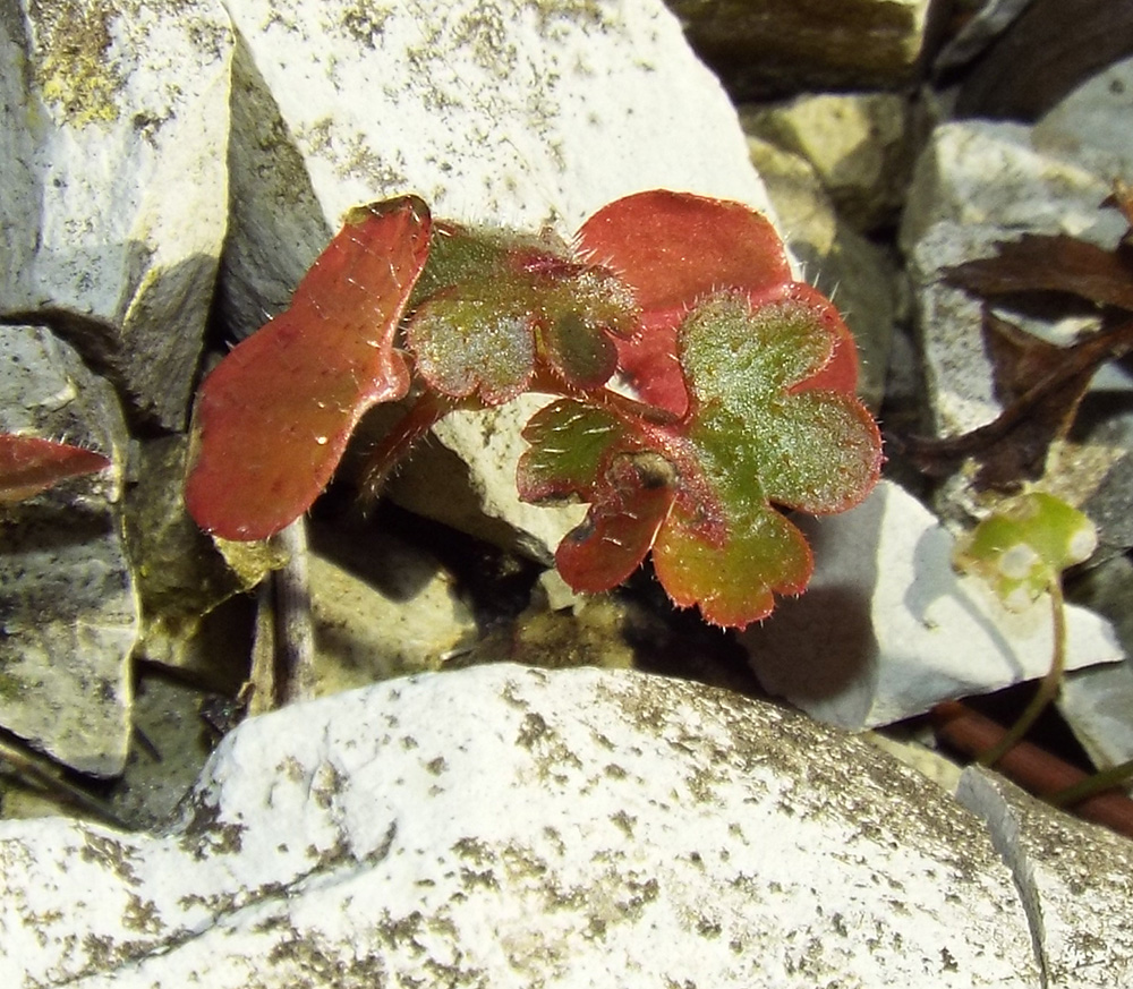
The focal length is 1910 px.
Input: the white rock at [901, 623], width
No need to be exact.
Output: Maybe 0.01 metres.
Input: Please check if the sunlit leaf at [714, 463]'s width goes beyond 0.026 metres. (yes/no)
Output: No.
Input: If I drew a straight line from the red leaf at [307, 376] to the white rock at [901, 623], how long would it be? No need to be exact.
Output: About 0.03 metres.
